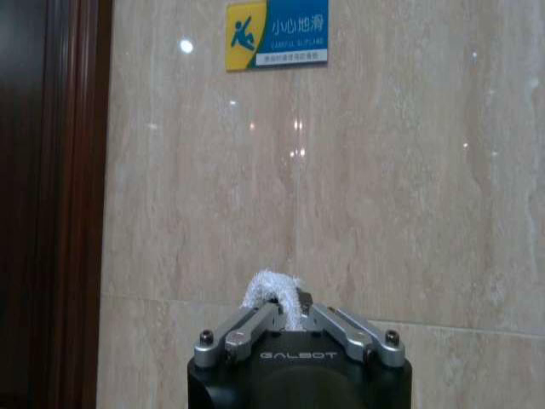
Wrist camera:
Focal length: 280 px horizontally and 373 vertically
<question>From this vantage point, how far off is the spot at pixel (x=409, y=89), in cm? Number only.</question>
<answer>29.9</answer>
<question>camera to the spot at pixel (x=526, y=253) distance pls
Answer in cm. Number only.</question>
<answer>27.0</answer>
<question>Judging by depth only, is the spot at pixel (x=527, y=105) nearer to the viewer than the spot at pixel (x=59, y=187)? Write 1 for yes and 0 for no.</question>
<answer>1</answer>
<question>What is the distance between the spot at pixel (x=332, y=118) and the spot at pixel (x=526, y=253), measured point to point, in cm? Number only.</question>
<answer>21.6</answer>
